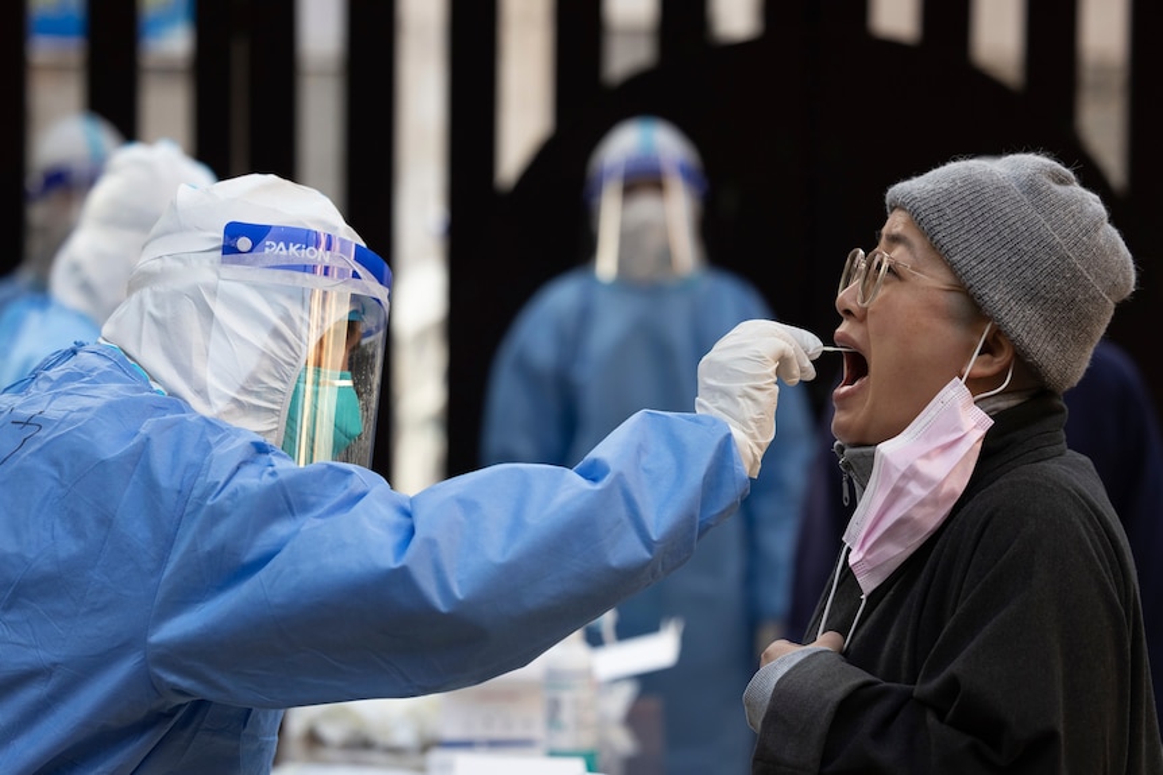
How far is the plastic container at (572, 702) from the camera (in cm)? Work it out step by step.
Endpoints: (574, 633), (574, 757)
Physical size ≈ 21.3 cm
Size in pixels = 757 - 633 = 124 px
Focal length ≈ 3200 px
Depth = focal length · physical size / size in pixels = 3200 · 21.3 / 124 = 549.7 cm
